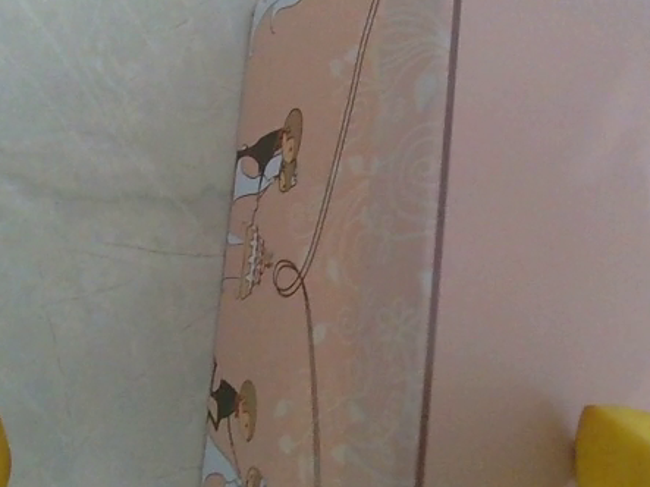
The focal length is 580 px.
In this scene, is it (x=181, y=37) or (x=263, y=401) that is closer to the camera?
(x=263, y=401)

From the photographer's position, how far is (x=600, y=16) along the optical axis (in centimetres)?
10.4

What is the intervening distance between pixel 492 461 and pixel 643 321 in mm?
42

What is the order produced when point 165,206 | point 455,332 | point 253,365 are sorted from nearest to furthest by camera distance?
point 455,332, point 253,365, point 165,206

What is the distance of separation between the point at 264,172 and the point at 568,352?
0.07 meters

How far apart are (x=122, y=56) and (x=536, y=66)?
10.1cm

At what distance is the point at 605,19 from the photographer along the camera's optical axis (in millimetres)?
105

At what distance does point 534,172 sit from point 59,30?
11.5 centimetres

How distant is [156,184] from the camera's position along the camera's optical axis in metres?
0.15

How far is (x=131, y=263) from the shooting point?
14.4 cm

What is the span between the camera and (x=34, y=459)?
0.13 meters

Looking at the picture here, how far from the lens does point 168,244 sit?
148 mm

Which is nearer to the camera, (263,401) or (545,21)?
(545,21)

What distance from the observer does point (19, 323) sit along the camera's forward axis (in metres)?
0.13

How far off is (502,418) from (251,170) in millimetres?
83

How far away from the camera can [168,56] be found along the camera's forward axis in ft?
0.49

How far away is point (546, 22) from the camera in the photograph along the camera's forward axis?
0.10m

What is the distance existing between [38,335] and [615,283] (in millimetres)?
123

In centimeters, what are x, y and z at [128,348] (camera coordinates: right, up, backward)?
(-5.0, -2.6, -14.3)

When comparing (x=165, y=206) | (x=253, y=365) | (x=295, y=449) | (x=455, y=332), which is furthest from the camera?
(x=165, y=206)

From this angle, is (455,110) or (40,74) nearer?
(455,110)

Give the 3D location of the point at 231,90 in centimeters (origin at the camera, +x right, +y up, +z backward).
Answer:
(-2.6, 4.3, -15.8)

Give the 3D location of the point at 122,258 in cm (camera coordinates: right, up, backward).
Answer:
(-5.1, -0.4, -14.3)
